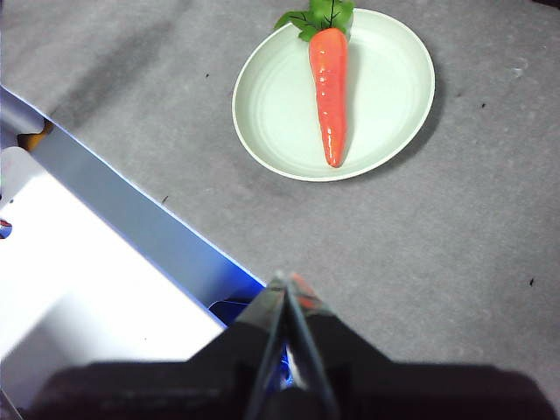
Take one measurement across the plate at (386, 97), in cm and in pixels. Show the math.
Actual size ≈ 19.8 cm
Edges: (232, 120), (434, 75)
Size in the image = sqrt((434 - 232)^2 + (120 - 75)^2) = 207 px
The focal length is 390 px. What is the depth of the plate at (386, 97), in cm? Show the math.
Distance from the camera = focal length * actual size / size in the image = 390 * 19.8 / 207 = 37.3 cm
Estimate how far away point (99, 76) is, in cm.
50.6
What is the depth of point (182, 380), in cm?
5.5
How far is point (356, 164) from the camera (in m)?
0.37
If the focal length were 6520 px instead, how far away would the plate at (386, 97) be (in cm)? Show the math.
Distance from the camera = focal length * actual size / size in the image = 6520 * 19.8 / 207 = 623.7 cm
